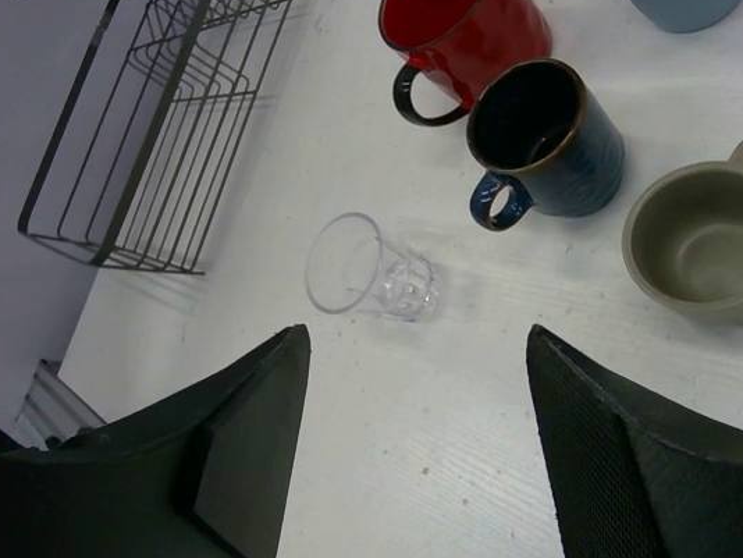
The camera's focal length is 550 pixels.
Would a robot that believes the dark blue cup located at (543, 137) is further left than the beige mug located at (710, 230) in this view be mistaken? -> no
In a per-half count of items, which half's total, left or right, does the beige mug located at (710, 230) add to? -> right
Sweeping your eyes across from the right edge, would the dark blue cup be seen before or after the midpoint? -> before
If the image were mistakenly rotated a full 360 degrees, which side of centre would the rack located at (125, 192) land on, right or left? -> left
